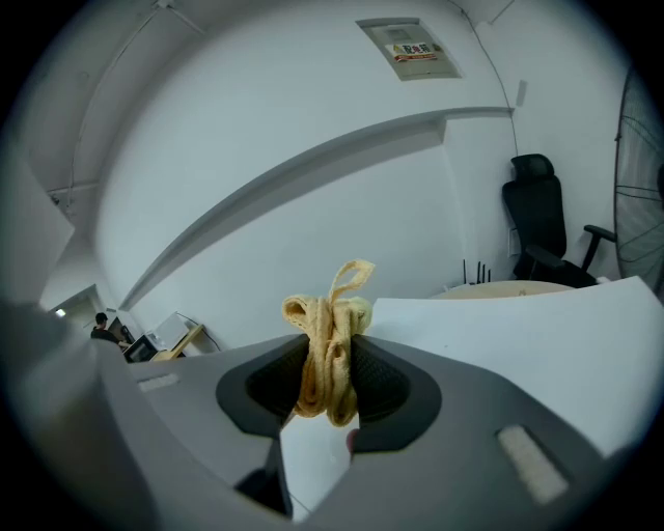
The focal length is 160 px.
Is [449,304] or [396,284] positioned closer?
[449,304]

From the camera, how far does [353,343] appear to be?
0.321 ft

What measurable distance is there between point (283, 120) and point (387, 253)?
935mm

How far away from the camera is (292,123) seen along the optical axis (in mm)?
601

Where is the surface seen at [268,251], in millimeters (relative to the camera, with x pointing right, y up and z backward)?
(-426, 70, -999)

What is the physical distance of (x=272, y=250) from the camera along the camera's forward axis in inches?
39.13

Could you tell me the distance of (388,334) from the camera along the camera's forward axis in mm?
195

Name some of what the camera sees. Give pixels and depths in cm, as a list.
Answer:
- cloth (329,311): 10.5 cm

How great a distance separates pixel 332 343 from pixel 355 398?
47mm

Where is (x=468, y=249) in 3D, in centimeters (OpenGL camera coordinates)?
(91.8, 8.5, -86.5)

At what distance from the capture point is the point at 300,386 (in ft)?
0.296

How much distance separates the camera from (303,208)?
0.894 metres

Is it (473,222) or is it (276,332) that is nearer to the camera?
(473,222)

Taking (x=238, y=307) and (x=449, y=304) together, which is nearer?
(x=449, y=304)

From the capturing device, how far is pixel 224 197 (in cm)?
73.9

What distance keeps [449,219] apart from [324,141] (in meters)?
0.867

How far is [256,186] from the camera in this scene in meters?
0.816

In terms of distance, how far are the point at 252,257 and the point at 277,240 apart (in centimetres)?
23.7
